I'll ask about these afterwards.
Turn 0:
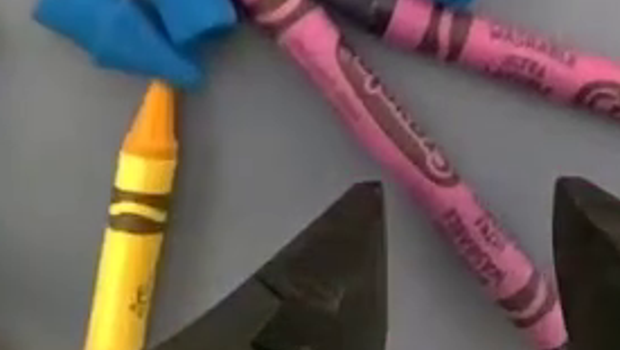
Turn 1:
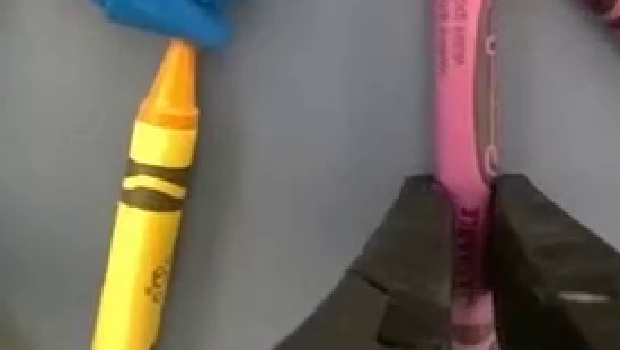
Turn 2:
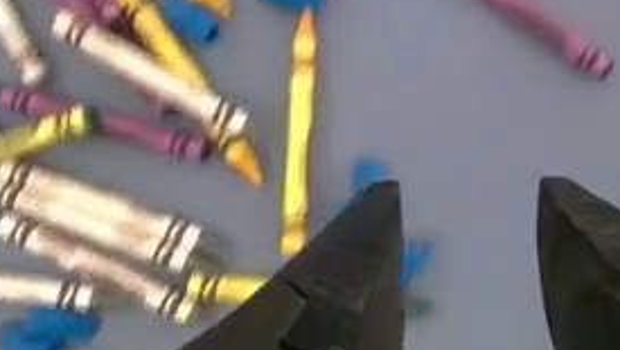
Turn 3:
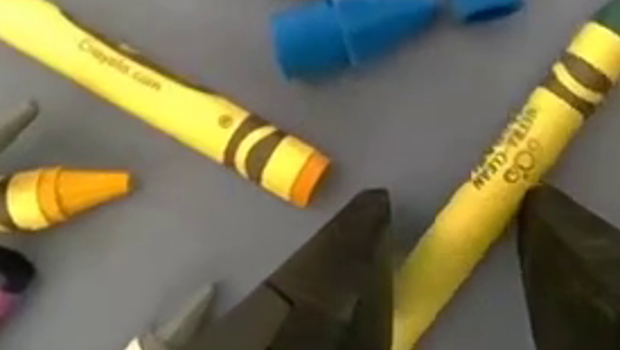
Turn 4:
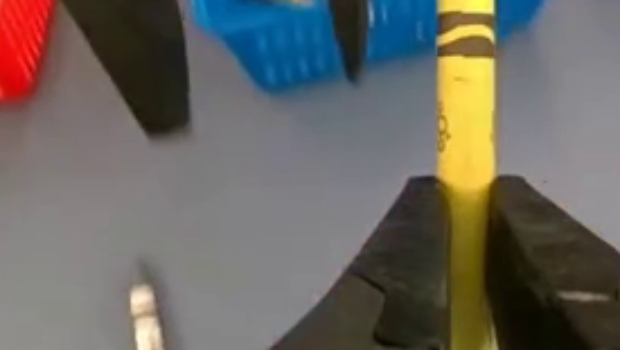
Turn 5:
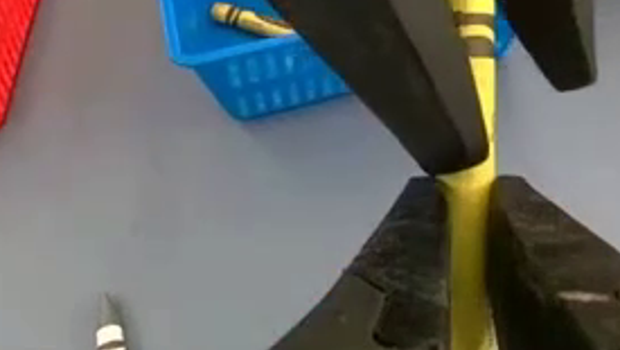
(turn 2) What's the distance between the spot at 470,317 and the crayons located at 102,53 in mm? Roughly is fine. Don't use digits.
one hundred sixty-seven millimetres
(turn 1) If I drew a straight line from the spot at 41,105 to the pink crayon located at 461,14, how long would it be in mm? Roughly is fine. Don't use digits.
fifty-five millimetres
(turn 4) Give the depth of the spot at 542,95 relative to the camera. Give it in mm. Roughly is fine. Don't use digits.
two hundred ninety-four millimetres
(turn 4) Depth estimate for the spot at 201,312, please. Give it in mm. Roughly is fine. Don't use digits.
two hundred sixty-eight millimetres
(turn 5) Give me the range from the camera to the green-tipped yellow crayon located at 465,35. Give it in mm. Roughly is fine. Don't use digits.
one hundred three millimetres
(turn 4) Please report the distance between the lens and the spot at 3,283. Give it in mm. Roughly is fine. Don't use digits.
two hundred eighty-four millimetres
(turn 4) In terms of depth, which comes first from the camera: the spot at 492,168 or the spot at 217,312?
the spot at 492,168
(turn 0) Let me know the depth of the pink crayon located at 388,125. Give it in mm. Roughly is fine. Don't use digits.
one hundred eleven millimetres
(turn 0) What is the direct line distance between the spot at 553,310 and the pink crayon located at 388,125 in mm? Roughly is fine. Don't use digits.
forty millimetres
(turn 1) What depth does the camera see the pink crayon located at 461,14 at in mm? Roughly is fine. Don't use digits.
eighty-eight millimetres
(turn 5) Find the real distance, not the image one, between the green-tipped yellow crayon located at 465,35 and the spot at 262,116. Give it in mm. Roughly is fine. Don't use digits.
two hundred eighteen millimetres
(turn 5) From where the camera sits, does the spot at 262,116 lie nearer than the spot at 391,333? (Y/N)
N
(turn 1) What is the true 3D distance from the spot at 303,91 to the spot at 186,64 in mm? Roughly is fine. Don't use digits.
fifteen millimetres
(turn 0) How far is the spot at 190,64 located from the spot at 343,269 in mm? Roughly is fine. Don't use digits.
forty-seven millimetres
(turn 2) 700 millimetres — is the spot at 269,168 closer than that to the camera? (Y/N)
Y
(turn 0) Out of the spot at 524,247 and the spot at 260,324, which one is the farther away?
the spot at 524,247
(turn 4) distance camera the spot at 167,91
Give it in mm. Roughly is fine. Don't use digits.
one hundred nineteen millimetres
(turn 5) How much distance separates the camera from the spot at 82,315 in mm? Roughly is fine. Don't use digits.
two hundred eighty millimetres
